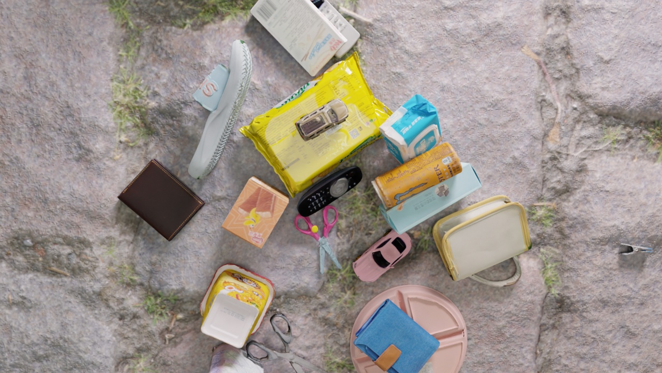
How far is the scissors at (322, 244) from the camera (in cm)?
88.1
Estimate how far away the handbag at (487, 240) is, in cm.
88.7
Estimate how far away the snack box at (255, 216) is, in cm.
82.6
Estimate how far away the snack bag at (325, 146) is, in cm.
83.4
